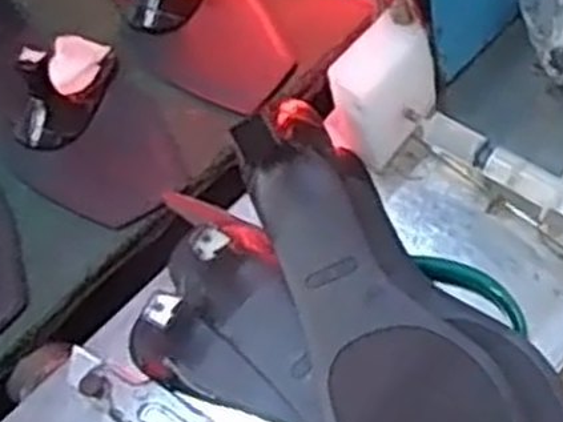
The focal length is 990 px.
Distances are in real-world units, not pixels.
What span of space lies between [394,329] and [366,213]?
0.244ft

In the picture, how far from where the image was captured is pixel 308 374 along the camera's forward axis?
491mm

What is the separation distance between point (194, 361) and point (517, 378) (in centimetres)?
16.5

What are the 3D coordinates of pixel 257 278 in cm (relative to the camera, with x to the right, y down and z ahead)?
(-1.1, 3.5, 51.9)

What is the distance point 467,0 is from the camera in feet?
1.750

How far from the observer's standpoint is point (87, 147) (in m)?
0.632

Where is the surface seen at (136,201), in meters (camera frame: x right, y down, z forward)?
(-0.082, -0.005, 0.605)

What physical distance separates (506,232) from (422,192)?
0.056 m

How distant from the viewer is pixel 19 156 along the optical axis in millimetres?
637

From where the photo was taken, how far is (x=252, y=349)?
0.507m

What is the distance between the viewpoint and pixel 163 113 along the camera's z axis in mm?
633

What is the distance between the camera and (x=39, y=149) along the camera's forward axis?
2.091 ft

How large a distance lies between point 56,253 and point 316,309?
18.0 centimetres

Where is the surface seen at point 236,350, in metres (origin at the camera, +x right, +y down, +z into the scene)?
(-0.021, 0.071, 0.511)

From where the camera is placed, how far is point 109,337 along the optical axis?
1.779ft

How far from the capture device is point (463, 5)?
532 mm
